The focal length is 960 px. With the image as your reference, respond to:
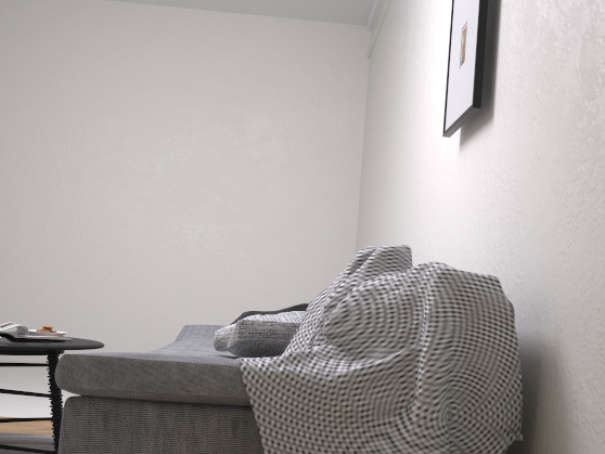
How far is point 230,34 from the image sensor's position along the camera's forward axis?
28.5 feet

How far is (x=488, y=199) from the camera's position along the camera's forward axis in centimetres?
313

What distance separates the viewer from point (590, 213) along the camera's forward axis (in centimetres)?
207

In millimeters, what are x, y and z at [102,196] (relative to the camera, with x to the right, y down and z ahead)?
(-1740, -261, 8540)

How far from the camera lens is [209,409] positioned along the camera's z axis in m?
2.29

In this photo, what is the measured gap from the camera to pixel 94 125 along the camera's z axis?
8.59m

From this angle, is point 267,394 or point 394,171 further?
point 394,171

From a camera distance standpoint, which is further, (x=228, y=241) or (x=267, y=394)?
(x=228, y=241)

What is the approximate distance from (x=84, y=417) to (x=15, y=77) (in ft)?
22.5

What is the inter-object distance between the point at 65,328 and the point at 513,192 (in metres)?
6.32

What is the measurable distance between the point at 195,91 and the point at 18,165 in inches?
65.1

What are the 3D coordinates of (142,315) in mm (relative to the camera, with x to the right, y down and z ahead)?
(-1389, 778, 8469)

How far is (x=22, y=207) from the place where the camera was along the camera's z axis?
27.9 ft

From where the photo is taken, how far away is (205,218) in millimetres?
8552

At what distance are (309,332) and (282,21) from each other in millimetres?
6374

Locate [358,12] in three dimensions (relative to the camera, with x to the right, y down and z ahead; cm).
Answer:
(49, -185, 835)

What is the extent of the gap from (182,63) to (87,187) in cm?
138

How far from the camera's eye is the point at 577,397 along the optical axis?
2.05m

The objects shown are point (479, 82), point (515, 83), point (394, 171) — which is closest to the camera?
point (515, 83)

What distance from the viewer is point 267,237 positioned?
28.0 feet

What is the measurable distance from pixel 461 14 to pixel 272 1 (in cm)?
491

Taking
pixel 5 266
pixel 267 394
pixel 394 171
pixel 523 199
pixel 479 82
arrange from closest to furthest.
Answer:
pixel 267 394
pixel 523 199
pixel 479 82
pixel 394 171
pixel 5 266

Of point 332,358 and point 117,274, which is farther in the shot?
point 117,274
